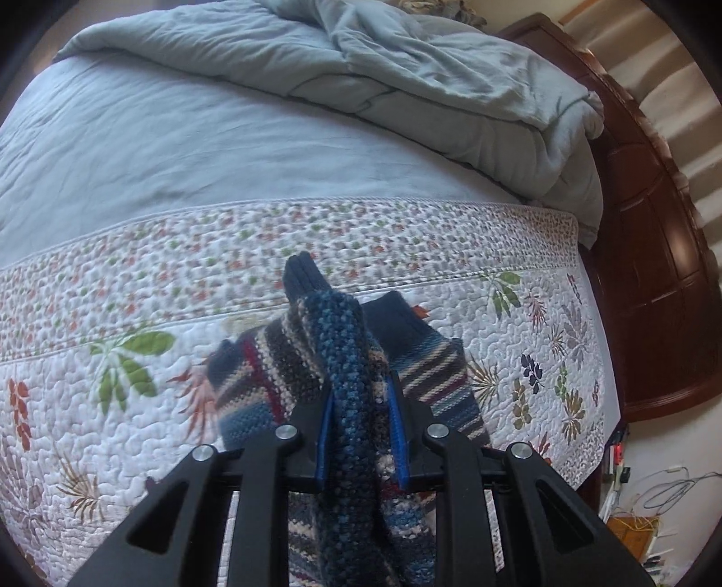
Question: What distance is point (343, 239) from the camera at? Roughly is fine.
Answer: ~41 cm.

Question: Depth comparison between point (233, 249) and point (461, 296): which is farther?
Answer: Point (461, 296).

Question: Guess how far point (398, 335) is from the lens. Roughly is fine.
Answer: ~37 cm.

